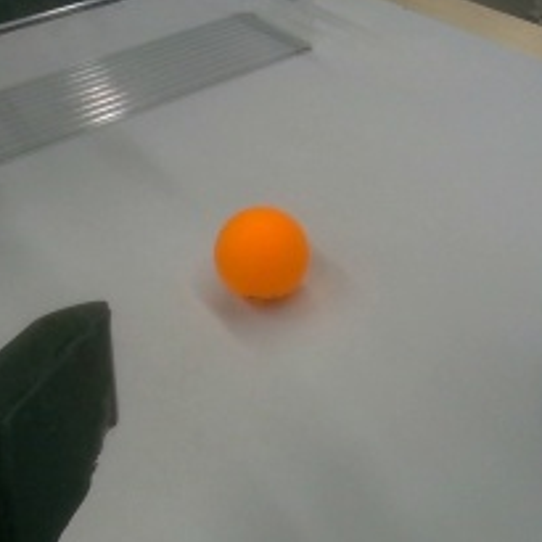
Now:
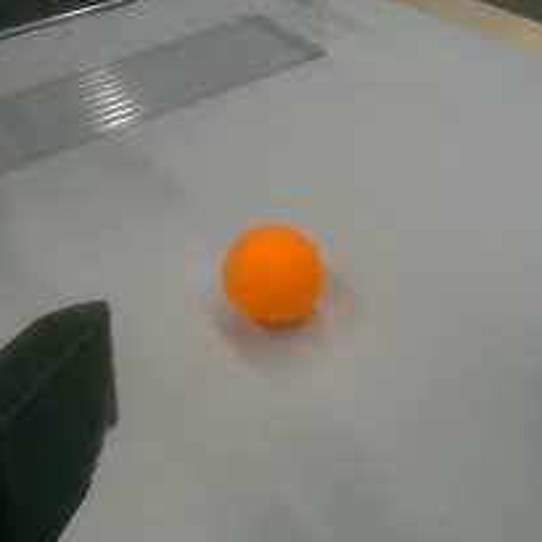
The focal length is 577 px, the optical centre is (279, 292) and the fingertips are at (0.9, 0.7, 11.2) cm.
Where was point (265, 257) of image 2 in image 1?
[254, 237]
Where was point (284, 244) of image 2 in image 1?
[272, 225]
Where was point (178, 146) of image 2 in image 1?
[169, 136]
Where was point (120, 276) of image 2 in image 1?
[115, 260]
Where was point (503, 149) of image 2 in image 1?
[487, 139]
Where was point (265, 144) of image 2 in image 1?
[254, 134]
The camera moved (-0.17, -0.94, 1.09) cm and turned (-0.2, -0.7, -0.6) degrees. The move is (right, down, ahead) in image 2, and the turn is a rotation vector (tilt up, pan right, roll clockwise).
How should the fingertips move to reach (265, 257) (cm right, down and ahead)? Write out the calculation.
In image 1: (254, 237)
Lens distortion: small
Without the rotation = (254, 237) rotated by (0.2, 0.7, 0.6) degrees = (262, 235)
Disparity in y = 235 − 257 = -22 px
Pixels from centre = 235 − 292 = -57 px
Depth = (focal length × move down − pixels from centre × move ahead) ÷ disparity = (577 × (-0.94) − (-57) × 1.09) ÷ (-22) = (-542.38 − (-62.13)) ÷ (-22) = -480.25 ÷ (-22) = 21.8 cm
Right of the camera = (x − centre x) × depth ÷ focal length = (265 − 279) × 21.8 ÷ 577 = -0.5 cm
Down from the camera = (y − centre y) × depth ÷ focal length = (257 − 292) × 21.8 ÷ 577 = -1.3 cm
Offset = (right, down, depth) − fingertips = (-0.5, -1.3, 21.8) − (0.9, 0.7, 11.2) = (-1.4, -2.0, 10.6) cm
Between the fingers? no
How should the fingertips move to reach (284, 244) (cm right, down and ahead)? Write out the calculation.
In image 1: (272, 225)
Lens distortion: small
Without the rotation = (272, 225) rotated by (0.2, 0.7, 0.6) degrees = (280, 223)
Disparity in y = 223 − 244 = -21 px
Pixels from centre = 223 − 292 = -69 px
Depth = (focal length × move down − pixels from centre × move ahead) ÷ disparity = (577 × (-0.94) − (-69) × 1.09) ÷ (-21) = (-542.38 − (-75.21)) ÷ (-21) = -467.17 ÷ (-21) = 22.2 cm
Right of the camera = (x − centre x) × depth ÷ focal length = (284 − 279) × 22.2 ÷ 577 = 0.2 cm
Down from the camera = (y − centre y) × depth ÷ focal length = (244 − 292) × 22.2 ÷ 577 = -1.8 cm
Offset = (right, down, depth) − fingertips = (0.2, -1.8, 22.2) − (0.9, 0.7, 11.2) = (-0.7, -2.5, 11.0) cm
Between the fingers? no
